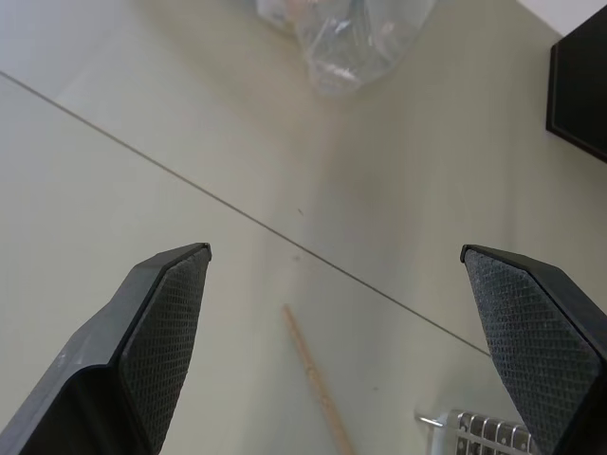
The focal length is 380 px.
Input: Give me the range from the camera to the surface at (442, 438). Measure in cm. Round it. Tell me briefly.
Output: Approximately 24 centimetres.
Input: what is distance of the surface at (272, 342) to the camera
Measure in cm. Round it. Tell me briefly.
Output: Estimated at 23 centimetres.
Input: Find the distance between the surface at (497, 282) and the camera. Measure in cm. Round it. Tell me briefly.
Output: About 9 centimetres.
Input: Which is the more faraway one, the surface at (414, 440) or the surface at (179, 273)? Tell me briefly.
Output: My answer is the surface at (414, 440).
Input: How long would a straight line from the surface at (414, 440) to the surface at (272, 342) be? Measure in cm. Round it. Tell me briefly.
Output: Roughly 11 centimetres.
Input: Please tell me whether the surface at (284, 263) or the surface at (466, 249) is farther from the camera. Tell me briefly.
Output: The surface at (284, 263) is the more distant one.
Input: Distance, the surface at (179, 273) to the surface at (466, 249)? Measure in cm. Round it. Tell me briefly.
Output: Just about 8 centimetres.
